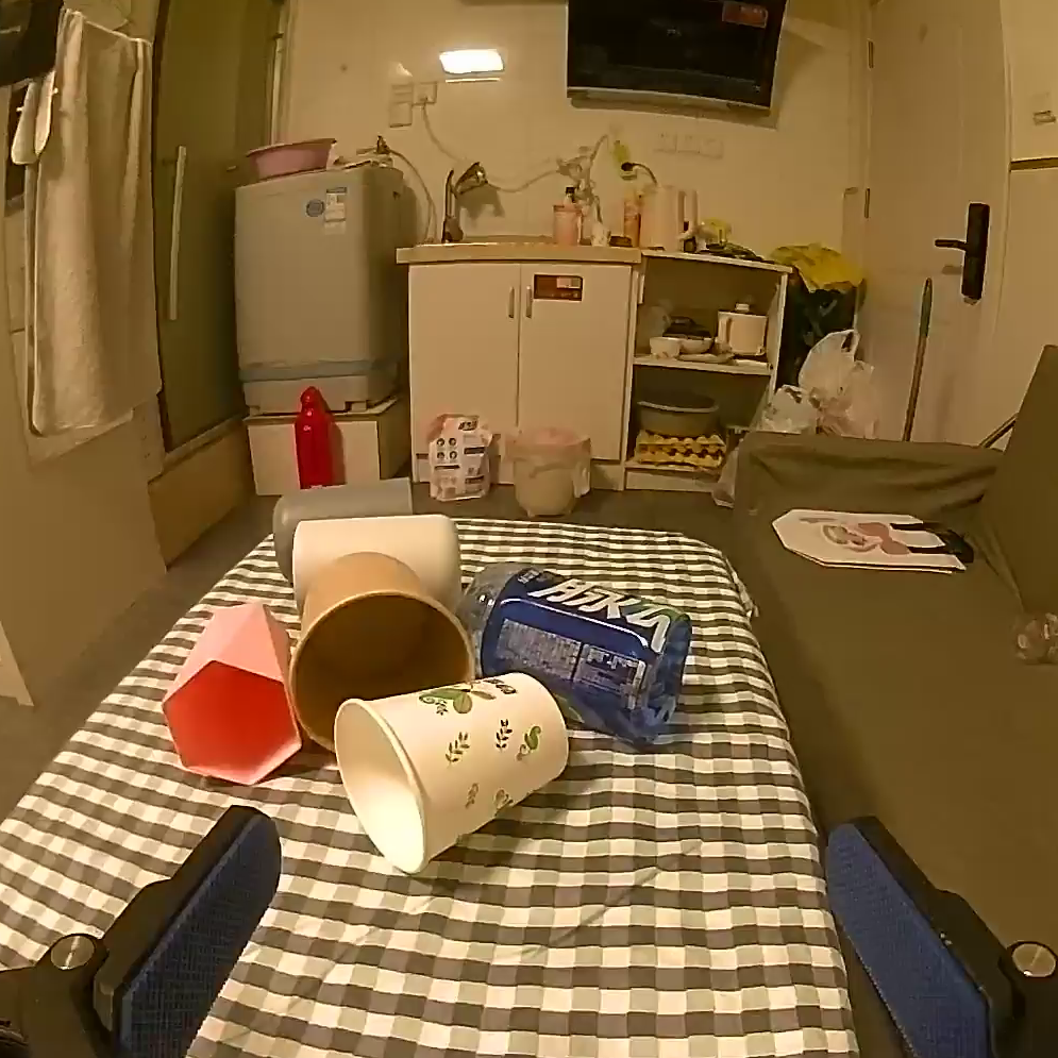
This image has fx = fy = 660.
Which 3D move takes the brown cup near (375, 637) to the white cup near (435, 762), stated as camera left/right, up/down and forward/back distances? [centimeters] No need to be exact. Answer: 5 cm to the right; 4 cm down; 10 cm back.
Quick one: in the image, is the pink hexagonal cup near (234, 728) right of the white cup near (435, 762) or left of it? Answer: Left.
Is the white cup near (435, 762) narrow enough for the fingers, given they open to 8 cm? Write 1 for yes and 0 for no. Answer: 1
